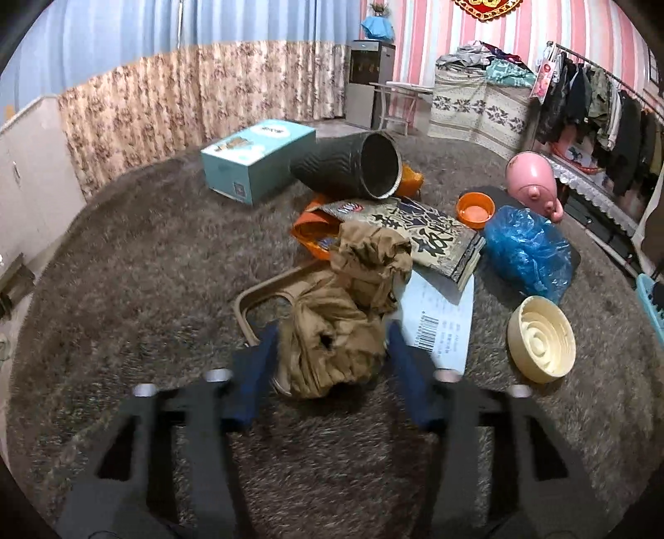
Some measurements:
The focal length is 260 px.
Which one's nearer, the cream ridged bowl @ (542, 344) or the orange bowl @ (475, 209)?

It looks like the cream ridged bowl is nearer.

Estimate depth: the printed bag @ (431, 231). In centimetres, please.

16.1 centimetres, roughly.

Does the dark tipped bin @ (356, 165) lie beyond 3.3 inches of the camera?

Yes

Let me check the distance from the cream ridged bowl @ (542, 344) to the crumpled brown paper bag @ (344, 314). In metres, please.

About 0.137 metres, straight-line.

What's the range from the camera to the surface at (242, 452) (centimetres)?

8.5 centimetres or so.

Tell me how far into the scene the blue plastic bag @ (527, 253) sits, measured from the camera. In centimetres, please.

It's 13.7 centimetres away.

